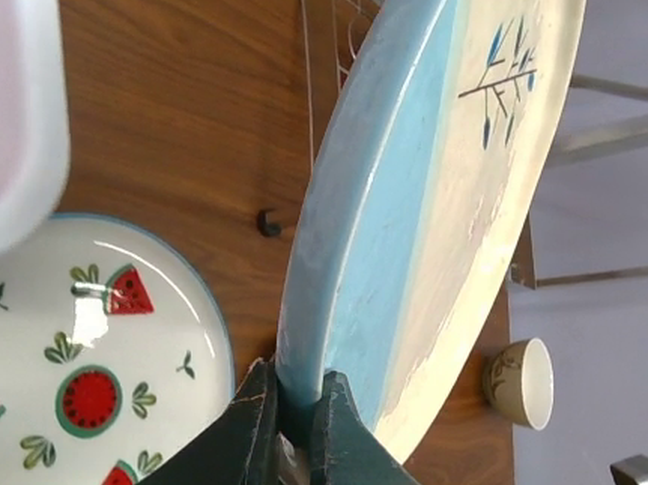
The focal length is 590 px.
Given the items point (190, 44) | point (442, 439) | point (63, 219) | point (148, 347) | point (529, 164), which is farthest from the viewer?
point (442, 439)

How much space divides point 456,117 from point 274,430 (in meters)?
0.103

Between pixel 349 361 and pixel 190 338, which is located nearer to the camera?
pixel 349 361

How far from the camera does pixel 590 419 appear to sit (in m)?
0.793

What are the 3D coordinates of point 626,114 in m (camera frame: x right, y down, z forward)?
(0.386, -0.163, 0.749)

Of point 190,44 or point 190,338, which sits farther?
point 190,44

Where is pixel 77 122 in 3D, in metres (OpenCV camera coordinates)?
(-0.152, -0.073, 0.367)

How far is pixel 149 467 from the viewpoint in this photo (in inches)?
14.11

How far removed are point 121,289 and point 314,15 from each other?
33.4 centimetres

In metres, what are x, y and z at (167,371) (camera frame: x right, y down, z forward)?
(-0.102, 0.084, 0.379)

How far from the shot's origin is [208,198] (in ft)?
1.437

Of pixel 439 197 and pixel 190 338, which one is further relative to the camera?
pixel 190 338

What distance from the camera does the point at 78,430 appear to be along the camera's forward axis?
0.328 metres

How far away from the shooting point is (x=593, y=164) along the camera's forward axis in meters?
0.864

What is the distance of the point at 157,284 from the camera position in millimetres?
378

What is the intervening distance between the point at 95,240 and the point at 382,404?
0.224 m

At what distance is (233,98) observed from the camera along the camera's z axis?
1.557 feet

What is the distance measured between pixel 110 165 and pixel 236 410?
12.14 inches

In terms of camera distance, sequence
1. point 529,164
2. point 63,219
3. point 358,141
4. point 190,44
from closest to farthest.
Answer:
point 358,141
point 529,164
point 63,219
point 190,44

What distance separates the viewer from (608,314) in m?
0.807

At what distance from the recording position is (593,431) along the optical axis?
2.586 ft

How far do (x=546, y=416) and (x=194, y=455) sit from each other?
762 mm

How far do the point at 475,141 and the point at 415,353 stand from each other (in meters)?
0.079
